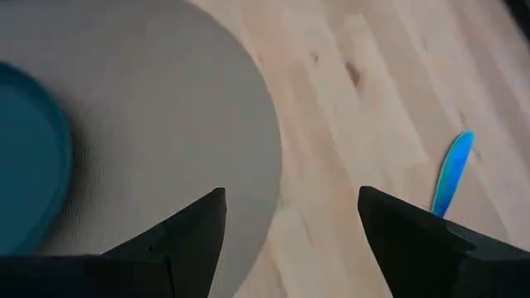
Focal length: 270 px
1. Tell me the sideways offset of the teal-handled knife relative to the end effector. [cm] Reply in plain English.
Best guess: 18.3 cm to the right.
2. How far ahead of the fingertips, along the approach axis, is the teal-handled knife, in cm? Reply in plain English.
15.7 cm from the fingertips.
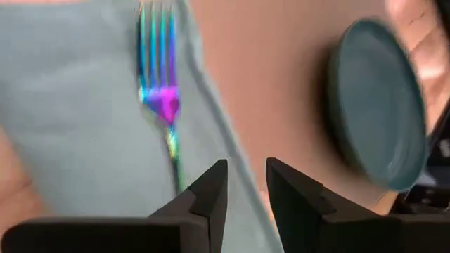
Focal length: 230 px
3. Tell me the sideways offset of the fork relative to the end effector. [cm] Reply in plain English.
Best guess: 5.7 cm to the left.
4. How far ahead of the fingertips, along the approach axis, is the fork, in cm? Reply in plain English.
5.8 cm from the fingertips.
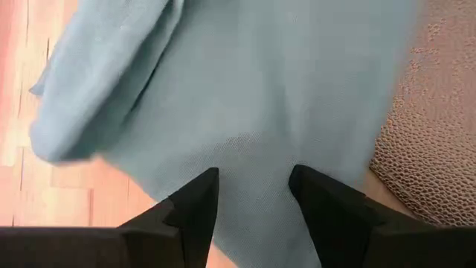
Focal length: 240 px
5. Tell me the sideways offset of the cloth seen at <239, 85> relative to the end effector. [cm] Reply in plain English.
Best guess: 1.1 cm to the left.
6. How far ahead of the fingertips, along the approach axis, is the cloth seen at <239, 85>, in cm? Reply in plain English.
2.4 cm from the fingertips.
